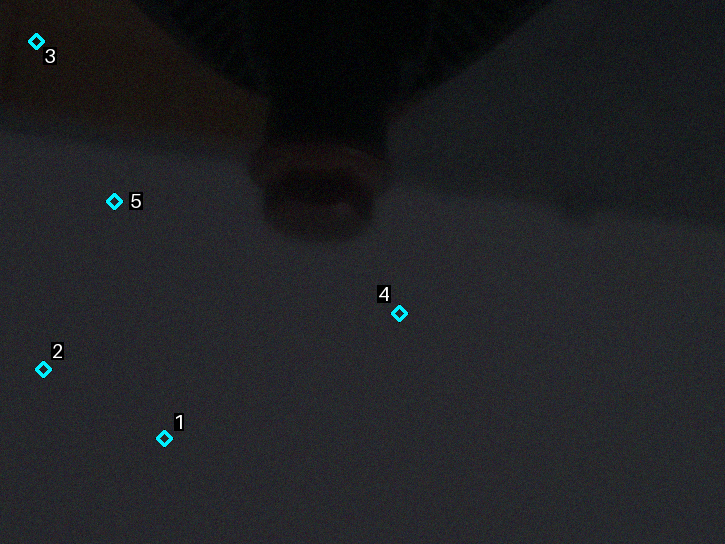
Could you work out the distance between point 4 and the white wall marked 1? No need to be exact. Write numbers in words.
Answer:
Seventeen centimetres.
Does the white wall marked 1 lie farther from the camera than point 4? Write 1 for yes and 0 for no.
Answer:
0
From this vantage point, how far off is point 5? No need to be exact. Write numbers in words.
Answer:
Forty-three centimetres.
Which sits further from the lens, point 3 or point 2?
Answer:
Point 2.
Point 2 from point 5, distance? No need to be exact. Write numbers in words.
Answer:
Ten centimetres.
